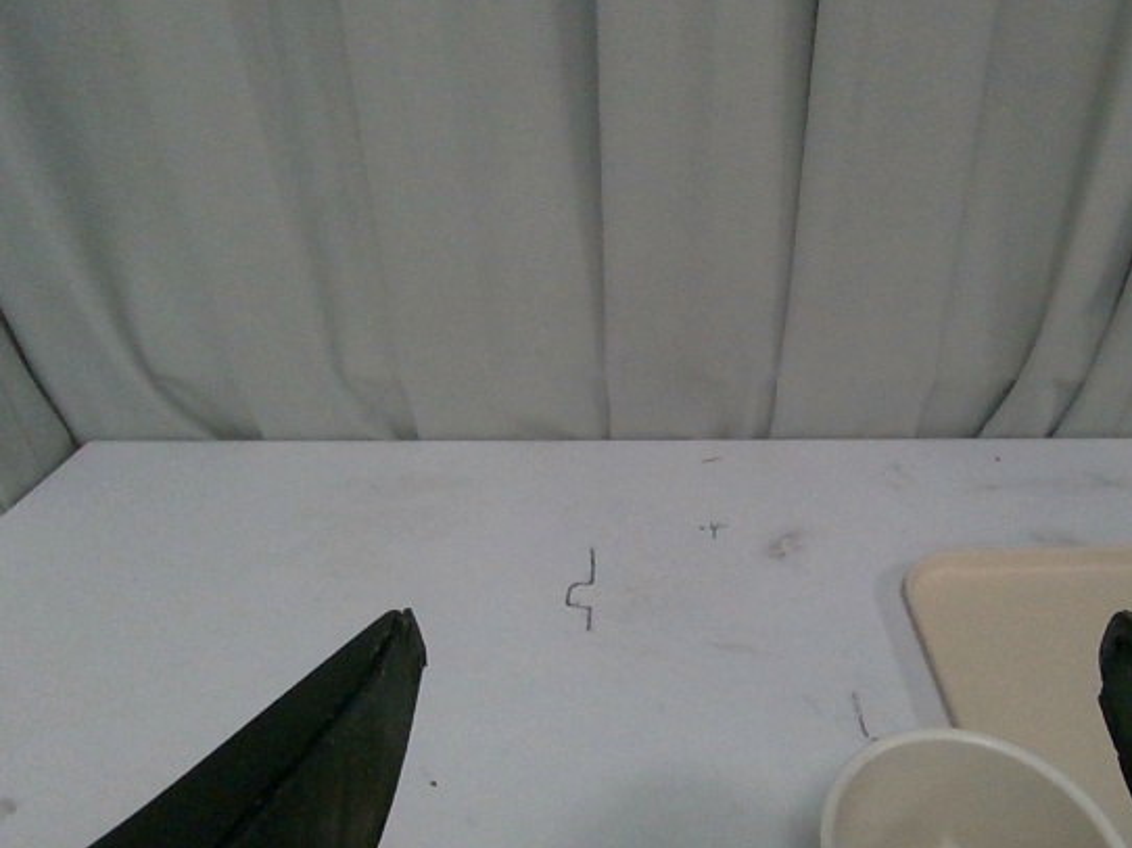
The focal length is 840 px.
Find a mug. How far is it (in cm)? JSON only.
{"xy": [980, 838], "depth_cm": 31.4}
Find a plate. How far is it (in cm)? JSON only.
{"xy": [1045, 629], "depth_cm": 45.8}
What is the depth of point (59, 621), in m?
0.47
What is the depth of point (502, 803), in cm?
36.6
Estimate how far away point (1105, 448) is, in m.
0.62
